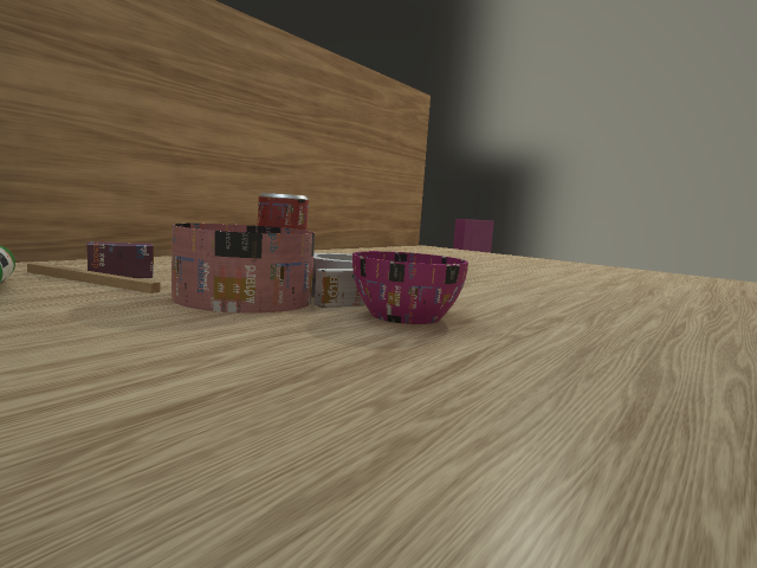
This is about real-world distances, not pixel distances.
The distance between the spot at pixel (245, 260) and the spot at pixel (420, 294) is 176 millimetres.
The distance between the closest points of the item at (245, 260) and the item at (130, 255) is 106 millimetres.
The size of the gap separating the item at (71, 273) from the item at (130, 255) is 10 millimetres.
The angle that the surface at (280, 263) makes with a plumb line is 0 deg.
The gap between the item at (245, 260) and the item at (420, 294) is 50 millimetres.
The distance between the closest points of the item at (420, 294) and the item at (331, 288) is 8 millimetres.
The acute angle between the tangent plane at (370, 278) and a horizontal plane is 78 deg.
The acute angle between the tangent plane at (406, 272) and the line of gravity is 5 deg.
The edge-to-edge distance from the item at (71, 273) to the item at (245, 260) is 21 millimetres.
